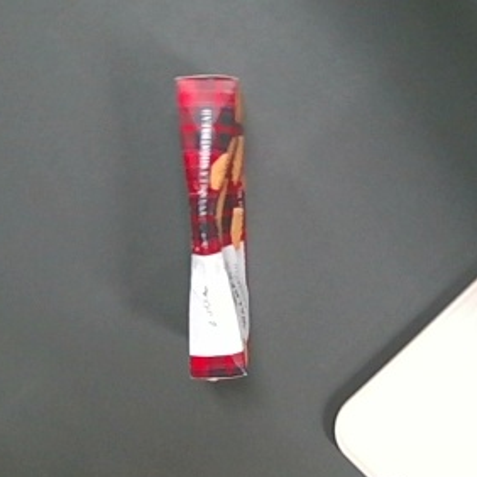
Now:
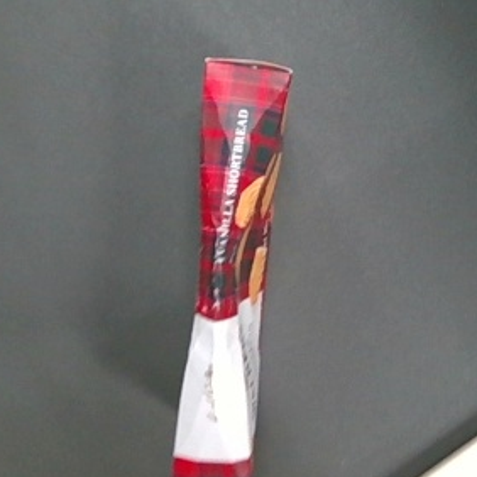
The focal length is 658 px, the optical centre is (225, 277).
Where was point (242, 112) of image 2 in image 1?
[205, 111]
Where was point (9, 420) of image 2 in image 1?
[68, 362]
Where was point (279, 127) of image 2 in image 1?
[234, 118]
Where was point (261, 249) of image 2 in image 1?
[238, 209]
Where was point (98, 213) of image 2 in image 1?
[116, 199]
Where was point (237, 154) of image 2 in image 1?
[206, 140]
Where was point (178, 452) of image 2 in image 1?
[192, 353]
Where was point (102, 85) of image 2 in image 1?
[107, 104]
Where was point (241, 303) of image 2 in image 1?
[225, 246]
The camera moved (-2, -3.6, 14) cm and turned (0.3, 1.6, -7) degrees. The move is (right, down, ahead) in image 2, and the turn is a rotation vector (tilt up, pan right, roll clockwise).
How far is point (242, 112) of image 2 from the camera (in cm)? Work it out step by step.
In image 1: (205, 111)
Lens distortion: small
Without the rotation = (205, 111) rotated by (-0.3, -1.6, 7) degrees = (207, 112)
Shift in x = 207 - 242 = -35 px
Pixels from centre = 207 - 225 = -18 px
Depth = (focal length · move right - pixels from centre · move ahead) / shift = (658 · (-2) - (-18) · 14) / (-35) = (-1316 - (-252)) / (-35) = -1064 / (-35) = 30.4 cm
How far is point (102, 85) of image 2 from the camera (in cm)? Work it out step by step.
In image 1: (107, 104)
Lens distortion: small
Without the rotation = (107, 104) rotated by (-0.3, -1.6, 7) degrees = (110, 93)
Shift in x = 110 - 102 = 8 px, too small to triangulate
Estimated depth ≈ 40.2 cm
